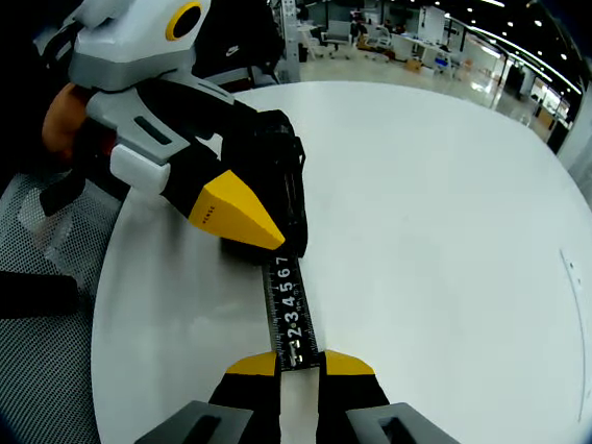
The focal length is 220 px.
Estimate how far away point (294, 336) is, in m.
0.11
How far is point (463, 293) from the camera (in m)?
0.14
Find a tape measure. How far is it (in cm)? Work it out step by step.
Position in the image: (290, 321)
Edges: (269, 317), (307, 309)
Size in pixels = sqrt((307 - 269)**2 + (317 - 309)**2) = 39 px
True size ~ 2.1 cm
Distance = focal length * true size / size in pixels = 220 * 2.1 / 39 = 11.8 cm
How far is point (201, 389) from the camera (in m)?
0.12
